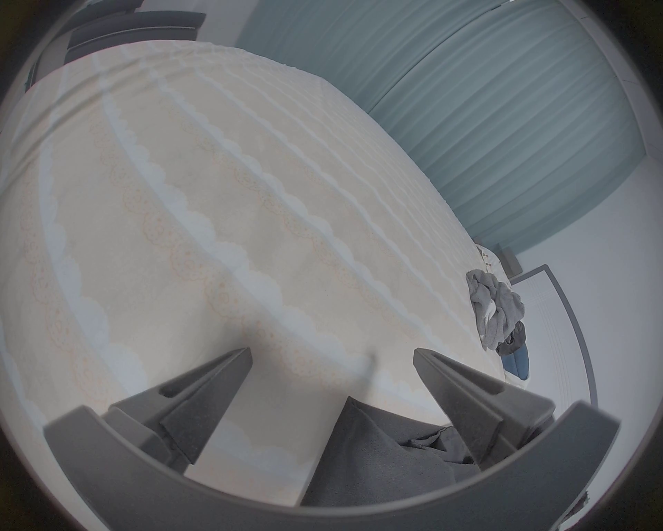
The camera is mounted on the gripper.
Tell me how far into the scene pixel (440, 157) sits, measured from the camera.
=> about 1.057 m
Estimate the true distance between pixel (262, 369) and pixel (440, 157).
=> about 1.535 m
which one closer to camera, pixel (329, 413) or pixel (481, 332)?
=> pixel (329, 413)
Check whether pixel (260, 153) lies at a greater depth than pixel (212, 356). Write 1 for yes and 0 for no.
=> 1
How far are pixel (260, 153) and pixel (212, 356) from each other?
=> about 0.175 m
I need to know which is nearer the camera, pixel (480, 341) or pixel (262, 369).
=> pixel (262, 369)
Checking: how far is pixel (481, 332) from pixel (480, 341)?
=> about 0.019 m
